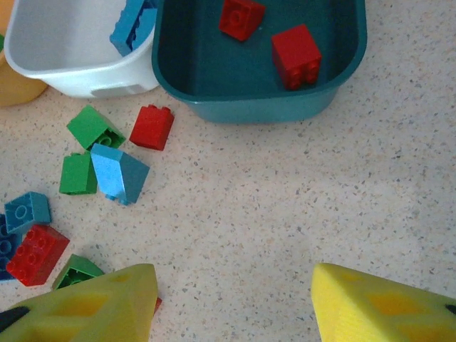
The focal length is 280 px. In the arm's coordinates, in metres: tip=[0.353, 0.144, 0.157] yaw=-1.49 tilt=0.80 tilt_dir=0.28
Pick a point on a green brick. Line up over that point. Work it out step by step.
Green brick: pixel (78, 181)
Where the gripper would land: (268, 269)
Gap right in the picture ≈ -0.180 m
Gap up in the picture ≈ 0.084 m
Picture right, in the arm's axes = (cos(yaw), sin(yaw)) = (cos(-1.49), sin(-1.49)) = (0.081, -0.997)
Picture up, in the arm's axes = (-sin(yaw), cos(yaw)) = (0.997, 0.081)
Move = gap right * picture right + gap up * picture up = -0.180 * (0.081, -0.997) + 0.084 * (0.997, 0.081) = (0.069, 0.186) m
Target = tip + move = (0.353, 0.144) + (0.069, 0.186) = (0.422, 0.330) m
Distance to move = sqrt(0.069^2 + 0.186^2) = 0.198 m
Lined up already (within 0.02 m)? 0.198 >= 0.02, so no
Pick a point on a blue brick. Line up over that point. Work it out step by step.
Blue brick: pixel (121, 174)
Where the gripper would land: (268, 269)
Gap right in the picture ≈ -0.117 m
Gap up in the picture ≈ 0.080 m
Picture right, in the arm's axes = (cos(yaw), sin(yaw)) = (cos(-1.49), sin(-1.49)) = (0.081, -0.997)
Picture up, in the arm's axes = (-sin(yaw), cos(yaw)) = (0.997, 0.081)
Move = gap right * picture right + gap up * picture up = -0.117 * (0.081, -0.997) + 0.080 * (0.997, 0.081) = (0.070, 0.123) m
Target = tip + move = (0.353, 0.144) + (0.070, 0.123) = (0.423, 0.267) m
Distance to move = sqrt(0.070^2 + 0.123^2) = 0.142 m
Lined up already (within 0.02 m)? 0.142 >= 0.02, so no
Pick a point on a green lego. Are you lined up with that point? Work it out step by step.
Green lego: pixel (90, 128)
Where the gripper would land: (268, 269)
Gap right in the picture ≈ -0.160 m
Gap up in the picture ≈ 0.130 m
Picture right, in the arm's axes = (cos(yaw), sin(yaw)) = (cos(-1.49), sin(-1.49)) = (0.081, -0.997)
Picture up, in the arm's axes = (-sin(yaw), cos(yaw)) = (0.997, 0.081)
Move = gap right * picture right + gap up * picture up = -0.160 * (0.081, -0.997) + 0.130 * (0.997, 0.081) = (0.117, 0.170) m
Target = tip + move = (0.353, 0.144) + (0.117, 0.170) = (0.470, 0.314) m
Distance to move = sqrt(0.117^2 + 0.170^2) = 0.206 m
Lined up (within 0.02 m)? 0.206 >= 0.02, so no
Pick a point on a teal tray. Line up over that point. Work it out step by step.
Teal tray: pixel (225, 78)
Where the gripper would land: (268, 269)
Gap right in the picture ≈ -0.032 m
Gap up in the picture ≈ 0.183 m
Picture right, in the arm's axes = (cos(yaw), sin(yaw)) = (cos(-1.49), sin(-1.49)) = (0.081, -0.997)
Picture up, in the arm's axes = (-sin(yaw), cos(yaw)) = (0.997, 0.081)
Move = gap right * picture right + gap up * picture up = -0.032 * (0.081, -0.997) + 0.183 * (0.997, 0.081) = (0.180, 0.047) m
Target = tip + move = (0.353, 0.144) + (0.180, 0.047) = (0.533, 0.191) m
Distance to move = sqrt(0.180^2 + 0.047^2) = 0.186 m
Lined up already (within 0.02 m)? 0.186 >= 0.02, so no
